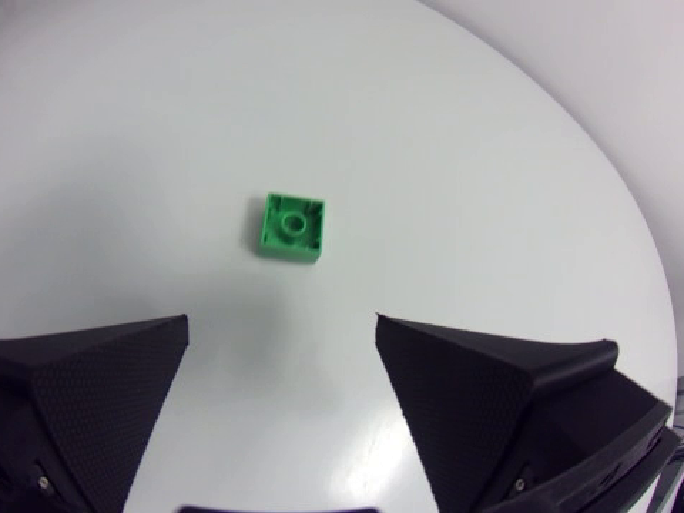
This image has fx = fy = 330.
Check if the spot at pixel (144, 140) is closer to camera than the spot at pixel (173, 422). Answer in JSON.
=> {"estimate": false}
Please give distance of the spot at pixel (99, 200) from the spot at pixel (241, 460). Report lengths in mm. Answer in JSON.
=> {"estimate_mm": 177}
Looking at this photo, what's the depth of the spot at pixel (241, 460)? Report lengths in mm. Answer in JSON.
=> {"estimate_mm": 138}
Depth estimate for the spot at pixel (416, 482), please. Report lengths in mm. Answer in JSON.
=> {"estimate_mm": 157}
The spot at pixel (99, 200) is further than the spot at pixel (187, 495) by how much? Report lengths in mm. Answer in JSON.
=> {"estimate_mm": 37}
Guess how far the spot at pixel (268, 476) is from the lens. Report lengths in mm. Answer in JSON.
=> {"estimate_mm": 139}
